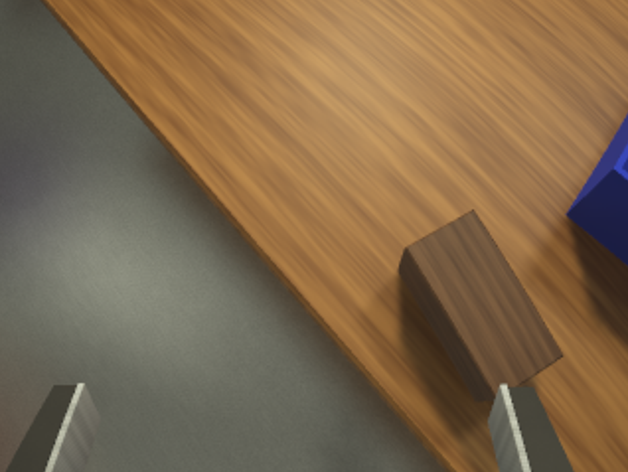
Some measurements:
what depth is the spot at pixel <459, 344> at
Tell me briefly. That's 18.4 cm.
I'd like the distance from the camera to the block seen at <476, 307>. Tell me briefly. Somewhere near 18.2 cm.
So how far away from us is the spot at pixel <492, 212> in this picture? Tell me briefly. Approximately 22.8 cm.
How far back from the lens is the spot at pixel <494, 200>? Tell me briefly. About 23.0 cm.
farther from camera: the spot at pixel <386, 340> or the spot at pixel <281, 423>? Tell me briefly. That would be the spot at pixel <281, 423>.
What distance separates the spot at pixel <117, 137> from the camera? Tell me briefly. Estimated at 95.4 cm.
